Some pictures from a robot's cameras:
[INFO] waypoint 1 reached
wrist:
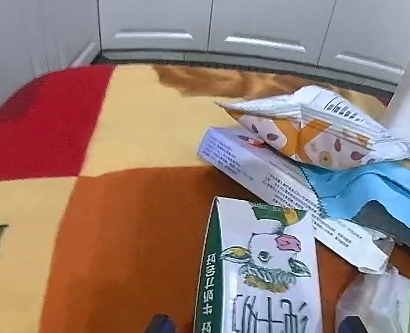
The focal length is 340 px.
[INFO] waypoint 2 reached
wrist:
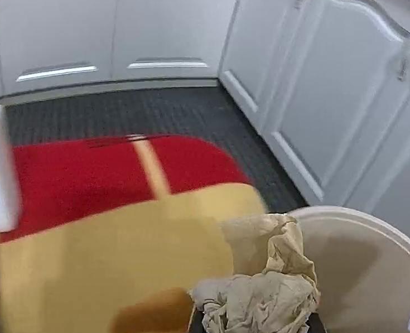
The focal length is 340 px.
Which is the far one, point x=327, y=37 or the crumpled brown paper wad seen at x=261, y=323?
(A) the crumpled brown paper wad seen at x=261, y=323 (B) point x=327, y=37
(B) point x=327, y=37
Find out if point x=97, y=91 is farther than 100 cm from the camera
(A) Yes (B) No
(A) Yes
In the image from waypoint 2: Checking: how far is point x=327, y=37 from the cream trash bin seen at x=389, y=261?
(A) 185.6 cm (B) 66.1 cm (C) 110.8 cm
(B) 66.1 cm
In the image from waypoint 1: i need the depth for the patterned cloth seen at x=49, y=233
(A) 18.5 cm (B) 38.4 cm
(A) 18.5 cm
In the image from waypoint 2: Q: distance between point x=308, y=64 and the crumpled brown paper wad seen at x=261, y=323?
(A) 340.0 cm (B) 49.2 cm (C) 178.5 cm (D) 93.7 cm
(D) 93.7 cm
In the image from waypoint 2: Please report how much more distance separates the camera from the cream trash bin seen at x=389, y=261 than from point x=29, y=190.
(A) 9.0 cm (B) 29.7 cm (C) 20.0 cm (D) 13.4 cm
(D) 13.4 cm
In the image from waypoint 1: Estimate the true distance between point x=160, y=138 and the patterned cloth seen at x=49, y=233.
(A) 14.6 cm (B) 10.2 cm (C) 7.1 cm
(B) 10.2 cm
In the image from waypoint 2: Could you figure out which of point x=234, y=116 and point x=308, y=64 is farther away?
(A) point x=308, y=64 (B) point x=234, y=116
(B) point x=234, y=116
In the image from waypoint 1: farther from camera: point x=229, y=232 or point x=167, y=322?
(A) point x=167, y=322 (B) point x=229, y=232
(B) point x=229, y=232
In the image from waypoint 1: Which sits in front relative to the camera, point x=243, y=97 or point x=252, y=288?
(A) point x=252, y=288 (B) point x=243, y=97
(A) point x=252, y=288
